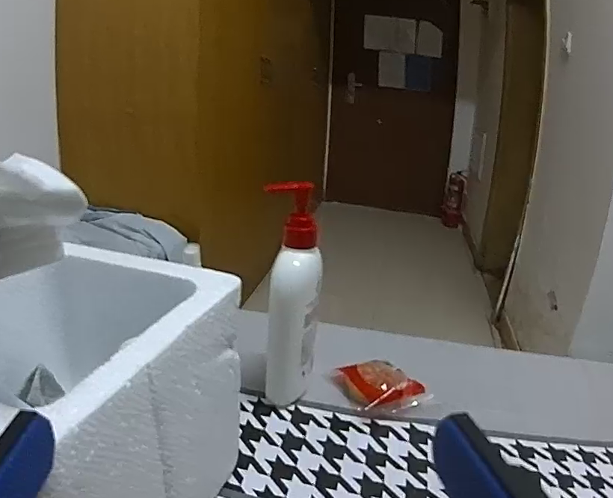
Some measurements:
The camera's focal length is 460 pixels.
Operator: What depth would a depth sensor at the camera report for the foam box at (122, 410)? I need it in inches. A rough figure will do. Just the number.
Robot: 7
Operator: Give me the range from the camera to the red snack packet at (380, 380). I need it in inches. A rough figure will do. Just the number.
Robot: 16
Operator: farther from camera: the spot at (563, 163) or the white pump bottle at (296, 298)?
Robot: spot at (563, 163)
